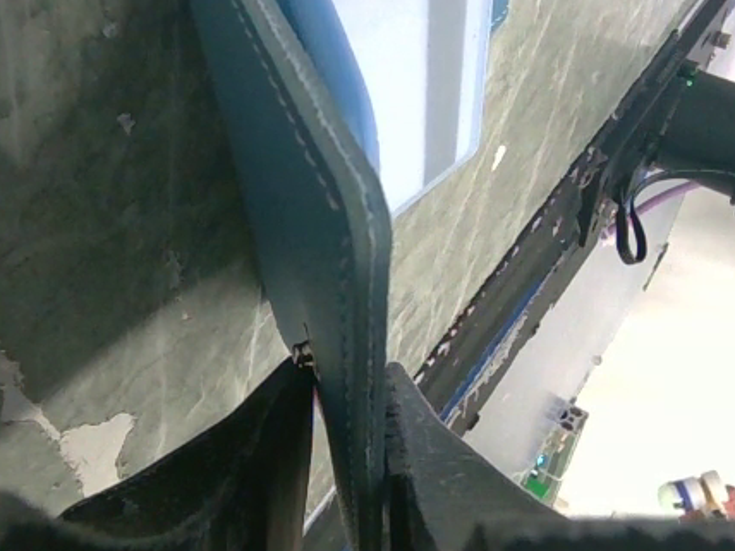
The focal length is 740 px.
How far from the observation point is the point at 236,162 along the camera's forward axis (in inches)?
5.40

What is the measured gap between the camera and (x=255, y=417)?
0.107 m

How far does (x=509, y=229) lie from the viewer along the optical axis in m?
0.326

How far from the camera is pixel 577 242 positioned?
44.1cm

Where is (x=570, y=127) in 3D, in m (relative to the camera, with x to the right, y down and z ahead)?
(0.092, -0.067, 0.336)

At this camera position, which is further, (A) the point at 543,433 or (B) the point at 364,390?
(A) the point at 543,433

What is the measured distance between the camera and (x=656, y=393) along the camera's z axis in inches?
39.46

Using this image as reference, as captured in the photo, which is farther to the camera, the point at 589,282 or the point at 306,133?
the point at 589,282

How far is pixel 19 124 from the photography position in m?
0.103

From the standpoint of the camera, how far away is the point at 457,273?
29.3cm

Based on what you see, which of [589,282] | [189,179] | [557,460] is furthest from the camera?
[557,460]

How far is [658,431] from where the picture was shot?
997mm

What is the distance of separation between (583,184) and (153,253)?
0.304 metres

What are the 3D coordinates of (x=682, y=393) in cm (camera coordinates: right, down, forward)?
(42.6, 16.0, 99.4)

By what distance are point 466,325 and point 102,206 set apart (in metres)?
0.233

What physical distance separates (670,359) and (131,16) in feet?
3.316

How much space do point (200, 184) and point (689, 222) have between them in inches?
39.21

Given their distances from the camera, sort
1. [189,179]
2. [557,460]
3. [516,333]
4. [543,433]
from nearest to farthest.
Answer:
[189,179] < [516,333] < [543,433] < [557,460]

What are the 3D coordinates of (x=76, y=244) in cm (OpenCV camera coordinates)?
(-4.7, -0.5, 12.1)

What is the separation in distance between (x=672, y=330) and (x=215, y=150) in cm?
98.1

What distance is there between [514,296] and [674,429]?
2.369 feet

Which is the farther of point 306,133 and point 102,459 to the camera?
point 102,459

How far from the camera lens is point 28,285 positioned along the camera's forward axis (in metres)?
0.117
